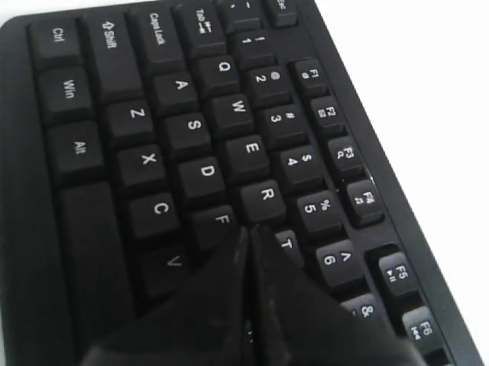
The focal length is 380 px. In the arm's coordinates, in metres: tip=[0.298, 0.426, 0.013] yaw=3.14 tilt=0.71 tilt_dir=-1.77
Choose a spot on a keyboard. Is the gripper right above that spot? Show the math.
Keyboard: at (153, 114)
Where the gripper would land: (245, 274)
Gap right in the picture ≈ -0.034 m
Gap up in the picture ≈ 0.058 m
Picture right, in the arm's axes = (cos(yaw), sin(yaw)) = (cos(3.14), sin(3.14)) = (-1.000, 0.002)
Picture up, in the arm's axes = (-sin(yaw), cos(yaw)) = (-0.002, -1.000)
Move = gap right · picture right + gap up · picture up = -0.034 · (-1.000, 0.002) + 0.058 · (-0.002, -1.000) = (0.034, -0.058) m
New position = tip + move = (0.298, 0.426) + (0.034, -0.058) = (0.332, 0.368) m
Distance to move = √(0.034² + (-0.058)²) = 0.067 m
Lined up (within 0.02 m)? 0.067 ≥ 0.02, so no
